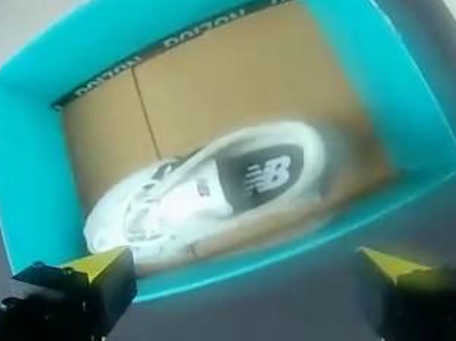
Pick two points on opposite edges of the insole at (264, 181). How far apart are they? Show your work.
Real size ≈ 5.1 cm
Edge pixels: (257, 150), (269, 201)
Apparent size = √((269 − 257)² + (201 − 150)²) = 52 px
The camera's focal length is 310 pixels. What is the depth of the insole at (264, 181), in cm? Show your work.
Depth = focal length × real size / apparent size = 310 × 5.1 / 52 = 30.4 cm
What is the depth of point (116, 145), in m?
0.386
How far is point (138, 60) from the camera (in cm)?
39.4
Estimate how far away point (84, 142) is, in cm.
39.3
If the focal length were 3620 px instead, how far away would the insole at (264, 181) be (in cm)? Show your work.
Depth = focal length × real size / apparent size = 3620 × 5.1 / 52 = 355.0 cm
